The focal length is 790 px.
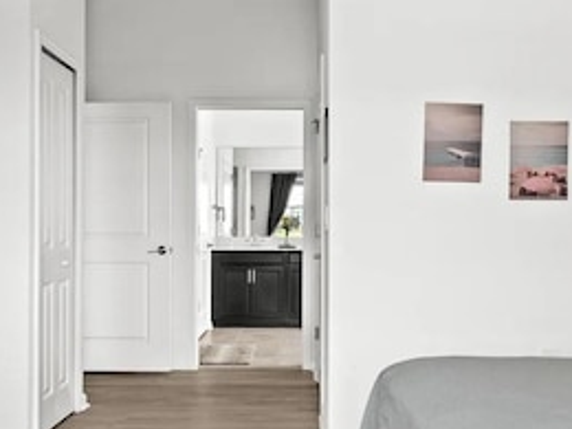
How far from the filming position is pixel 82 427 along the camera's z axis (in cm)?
433

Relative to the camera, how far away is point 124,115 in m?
6.03

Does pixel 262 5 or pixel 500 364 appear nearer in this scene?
pixel 500 364

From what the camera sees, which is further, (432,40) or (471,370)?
(432,40)

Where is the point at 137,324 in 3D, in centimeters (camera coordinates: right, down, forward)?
(-108, 82, 601)

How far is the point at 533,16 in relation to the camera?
3626mm

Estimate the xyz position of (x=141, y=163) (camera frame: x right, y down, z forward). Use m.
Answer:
(-1.04, -0.36, 6.00)

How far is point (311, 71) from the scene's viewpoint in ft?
19.7

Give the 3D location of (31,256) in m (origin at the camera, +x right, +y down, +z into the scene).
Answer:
(-1.18, 0.20, 3.87)

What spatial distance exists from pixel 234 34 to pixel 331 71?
251cm

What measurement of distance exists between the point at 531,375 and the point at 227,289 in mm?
7040

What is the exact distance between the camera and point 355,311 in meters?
3.66

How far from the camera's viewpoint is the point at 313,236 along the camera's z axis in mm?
5942

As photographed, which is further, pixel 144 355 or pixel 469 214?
pixel 144 355

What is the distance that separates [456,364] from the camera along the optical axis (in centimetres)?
235

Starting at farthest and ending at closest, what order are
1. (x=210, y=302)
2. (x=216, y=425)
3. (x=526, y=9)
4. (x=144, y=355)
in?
(x=210, y=302), (x=144, y=355), (x=216, y=425), (x=526, y=9)

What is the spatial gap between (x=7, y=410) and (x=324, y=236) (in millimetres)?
1710

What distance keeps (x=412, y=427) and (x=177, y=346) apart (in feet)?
14.4

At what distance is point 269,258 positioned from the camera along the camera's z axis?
8.96 meters

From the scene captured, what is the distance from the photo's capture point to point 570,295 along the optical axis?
3.59m

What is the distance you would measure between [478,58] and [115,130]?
3.21 metres

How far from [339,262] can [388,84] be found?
85cm

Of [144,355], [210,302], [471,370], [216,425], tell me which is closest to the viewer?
[471,370]
